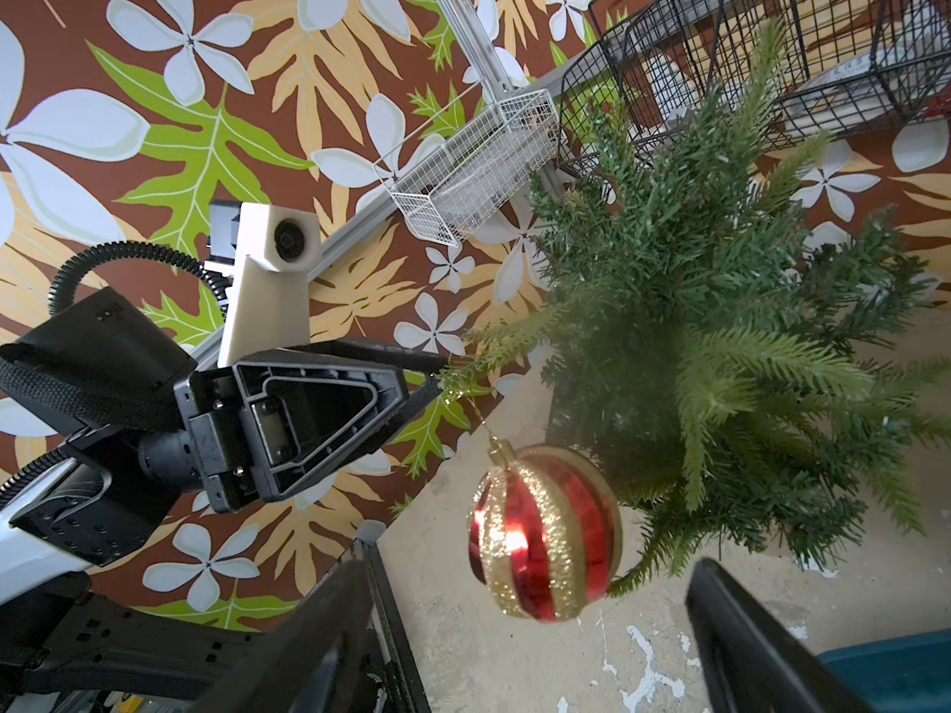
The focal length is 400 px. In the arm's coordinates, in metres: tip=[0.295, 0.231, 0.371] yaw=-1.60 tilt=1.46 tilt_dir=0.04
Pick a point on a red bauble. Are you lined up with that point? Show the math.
Red bauble: pixel (550, 540)
Spot straight below the gripper: below the image
Gap right in the image: about -0.020 m
Gap up in the image: about 0.046 m
Image right, in the arm's axes = (cos(yaw), sin(yaw)) = (cos(-1.60), sin(-1.60)) = (-0.029, -1.000)
Image up, in the arm's axes = (-sin(yaw), cos(yaw)) = (1.000, -0.029)
Move = gap right * image right + gap up * image up = -0.020 * (-0.029, -1.000) + 0.046 * (1.000, -0.029) = (0.047, 0.019) m
Target = tip + move = (0.295, 0.231) + (0.047, 0.019) = (0.342, 0.250) m
Length of the move = sqrt(0.047^2 + 0.019^2) = 0.051 m
Lined up (within 0.02 m)? 0.051 >= 0.02, so no
